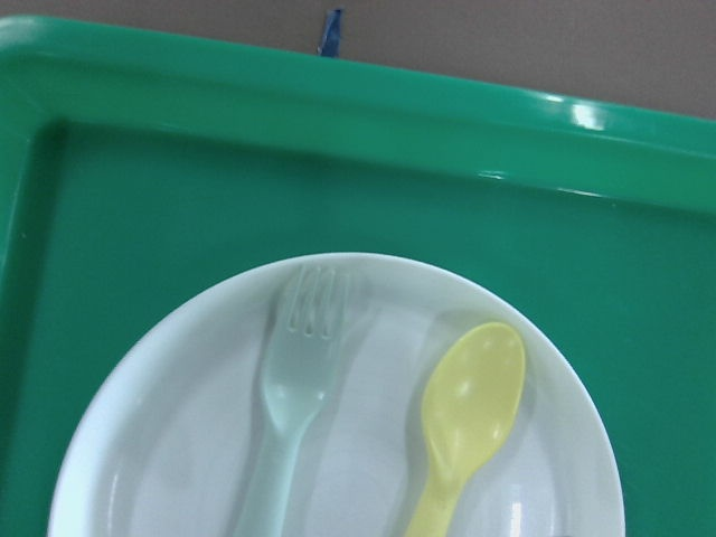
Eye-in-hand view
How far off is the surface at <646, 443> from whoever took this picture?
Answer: 20.5cm
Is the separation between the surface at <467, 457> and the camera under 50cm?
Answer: Yes
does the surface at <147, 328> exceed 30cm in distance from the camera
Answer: No
